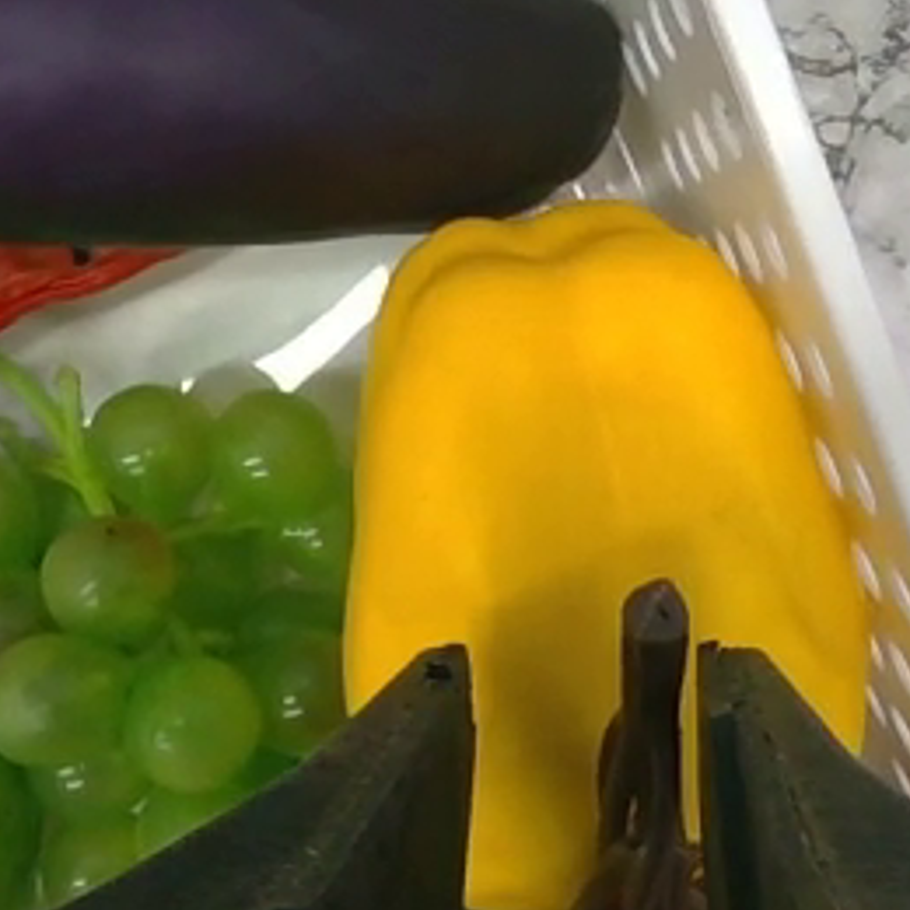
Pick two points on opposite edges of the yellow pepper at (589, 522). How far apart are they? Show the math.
Actual size ≈ 6.4 cm
Edge pixels: (347, 666), (796, 400)
Apparent size = √((796 - 347)² + (666 - 400)²) = 522 px
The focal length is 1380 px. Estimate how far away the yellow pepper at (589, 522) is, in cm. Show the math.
Depth = focal length · actual size / apparent size = 1380 · 6.4 / 522 = 16.9 cm
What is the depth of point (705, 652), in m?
0.15
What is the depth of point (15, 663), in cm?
18.2
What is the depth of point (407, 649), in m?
0.16
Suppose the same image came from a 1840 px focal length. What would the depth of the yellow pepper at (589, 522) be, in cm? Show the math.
Depth = focal length · actual size / apparent size = 1840 · 6.4 / 522 = 22.6 cm
